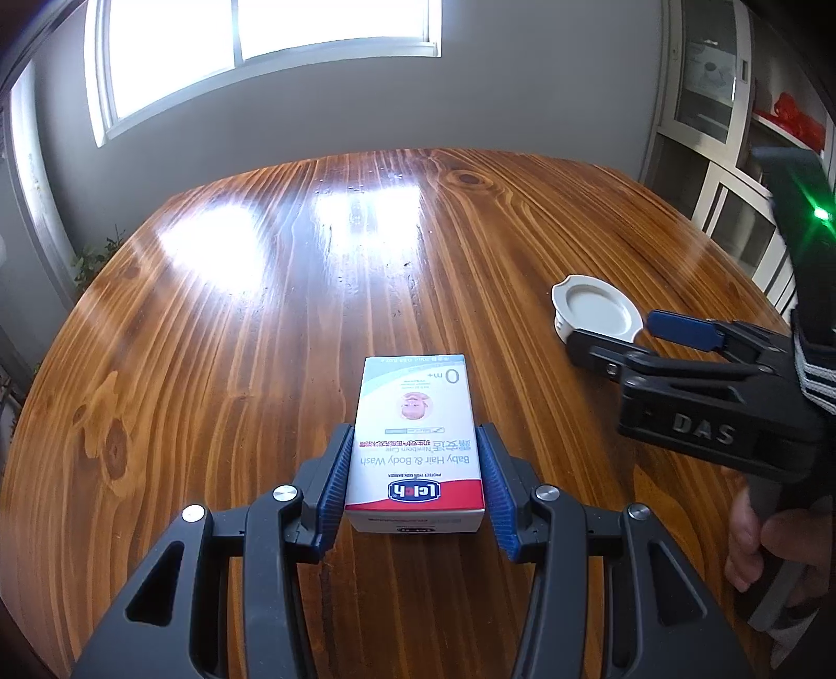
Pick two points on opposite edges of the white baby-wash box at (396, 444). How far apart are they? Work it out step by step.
Physical size ≈ 4.4 cm
Opposite edges: (353, 446), (475, 443)
Size in the image = sqrt((475 - 353)^2 + (446 - 443)^2) = 122 px
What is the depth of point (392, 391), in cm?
12.9
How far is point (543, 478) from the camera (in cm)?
13.1
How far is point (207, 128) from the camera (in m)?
0.736
